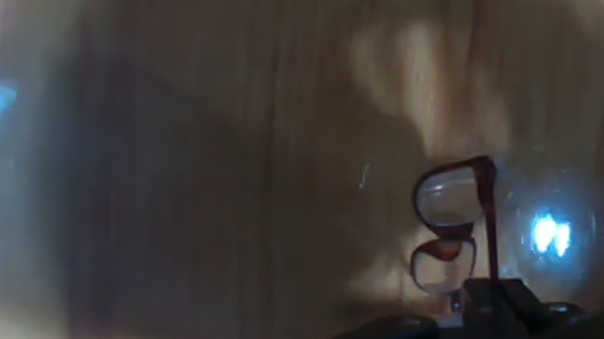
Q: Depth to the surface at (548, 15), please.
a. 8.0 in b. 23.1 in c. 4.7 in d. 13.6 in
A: d. 13.6 in
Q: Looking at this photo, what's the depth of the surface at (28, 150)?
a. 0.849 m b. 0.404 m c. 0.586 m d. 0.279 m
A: d. 0.279 m
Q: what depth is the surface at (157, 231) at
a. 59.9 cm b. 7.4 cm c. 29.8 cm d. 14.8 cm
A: c. 29.8 cm
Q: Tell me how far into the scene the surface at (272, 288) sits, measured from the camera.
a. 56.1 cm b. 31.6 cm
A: b. 31.6 cm
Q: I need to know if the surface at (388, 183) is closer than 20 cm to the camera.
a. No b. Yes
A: a. No
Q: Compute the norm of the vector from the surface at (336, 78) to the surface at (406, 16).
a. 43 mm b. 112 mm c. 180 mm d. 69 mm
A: a. 43 mm
